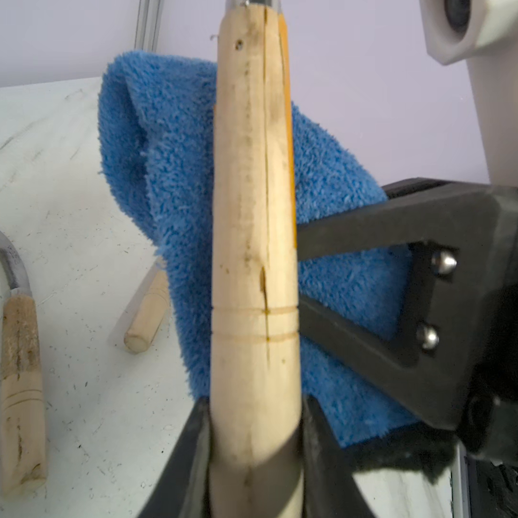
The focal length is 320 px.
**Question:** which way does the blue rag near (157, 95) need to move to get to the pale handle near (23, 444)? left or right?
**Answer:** left

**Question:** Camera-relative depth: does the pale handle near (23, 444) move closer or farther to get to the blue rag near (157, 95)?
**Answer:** closer

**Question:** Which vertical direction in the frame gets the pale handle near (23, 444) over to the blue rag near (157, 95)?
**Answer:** up

